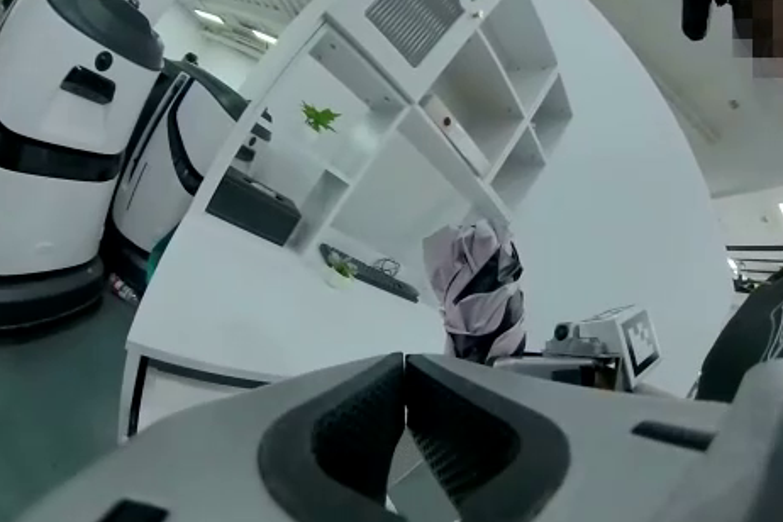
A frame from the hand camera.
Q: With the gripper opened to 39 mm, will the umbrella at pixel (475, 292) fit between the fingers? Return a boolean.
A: false
